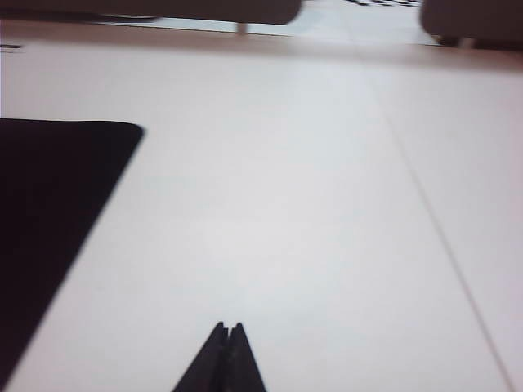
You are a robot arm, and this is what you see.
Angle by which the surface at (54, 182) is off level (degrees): 1
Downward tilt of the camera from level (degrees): 40
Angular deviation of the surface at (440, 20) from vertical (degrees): 5
